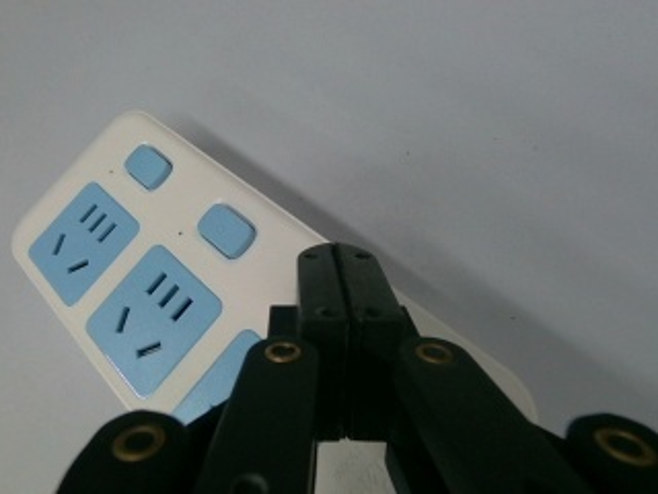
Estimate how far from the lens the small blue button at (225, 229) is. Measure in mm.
128
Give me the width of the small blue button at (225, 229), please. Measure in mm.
11
